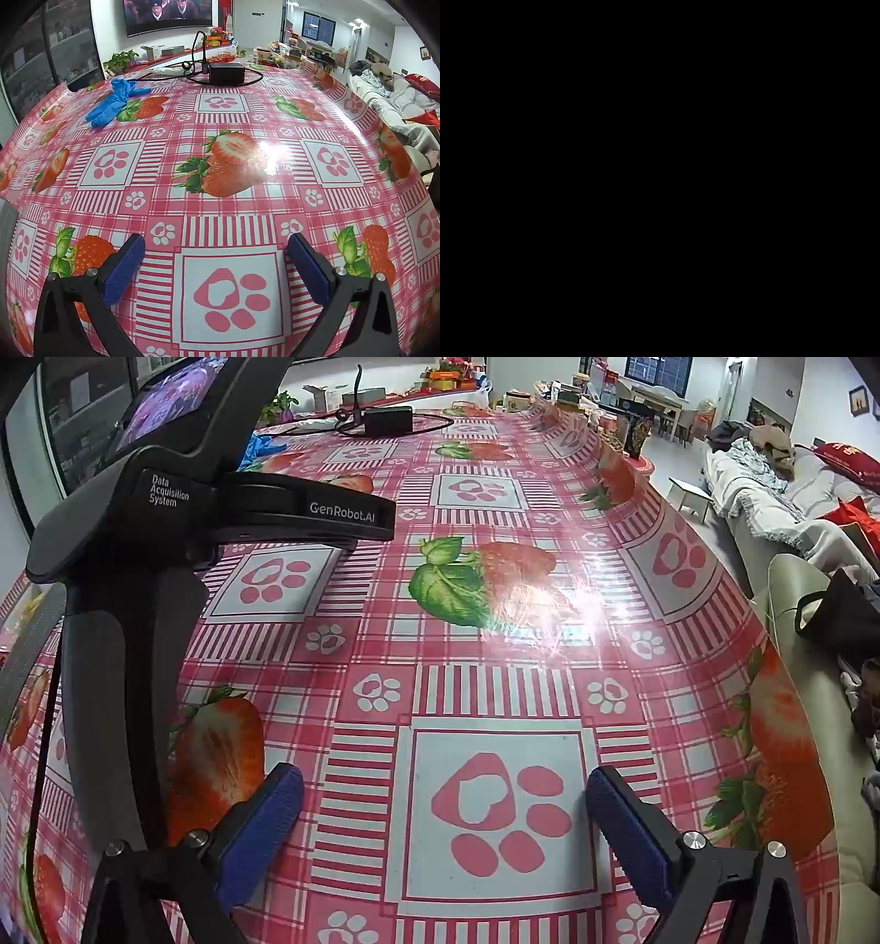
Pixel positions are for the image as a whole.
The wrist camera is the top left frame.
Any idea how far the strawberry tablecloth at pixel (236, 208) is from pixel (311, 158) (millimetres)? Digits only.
104
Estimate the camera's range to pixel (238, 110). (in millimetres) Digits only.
211
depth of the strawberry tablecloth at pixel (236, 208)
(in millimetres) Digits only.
126
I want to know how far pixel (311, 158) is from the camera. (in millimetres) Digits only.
159
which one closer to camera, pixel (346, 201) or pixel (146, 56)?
pixel (346, 201)
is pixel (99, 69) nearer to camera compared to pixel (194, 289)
No
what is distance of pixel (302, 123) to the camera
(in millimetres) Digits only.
198
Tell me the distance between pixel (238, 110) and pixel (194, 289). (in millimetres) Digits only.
212
